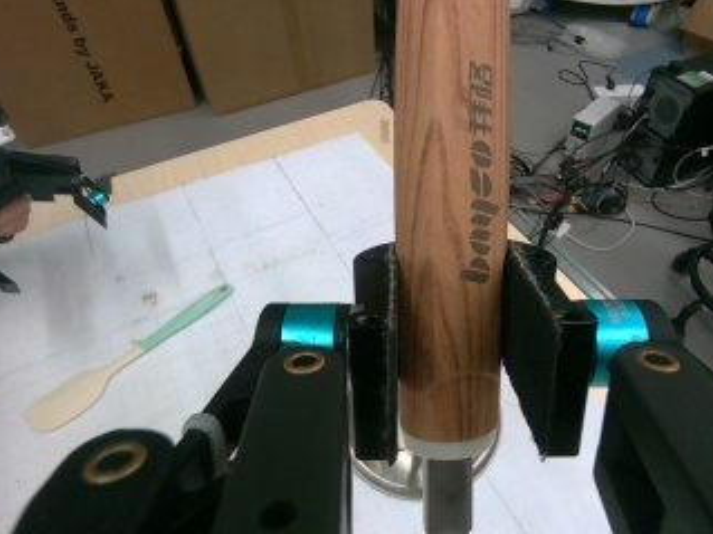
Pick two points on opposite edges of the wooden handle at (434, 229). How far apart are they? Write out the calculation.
Physical size ≈ 2.1 cm
Endpoints: (396, 229), (504, 229)
Size in pixels = 504 - 396 = 108 px
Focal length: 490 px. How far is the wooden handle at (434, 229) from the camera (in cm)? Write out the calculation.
Depth = focal length * physical size / size in pixels = 490 * 2.1 / 108 = 9.5 cm
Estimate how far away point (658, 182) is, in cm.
158.0
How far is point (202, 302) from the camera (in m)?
0.515
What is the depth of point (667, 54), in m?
2.188
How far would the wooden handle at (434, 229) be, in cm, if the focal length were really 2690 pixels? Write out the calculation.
Depth = focal length * physical size / size in pixels = 2690 * 2.1 / 108 = 52.3 cm
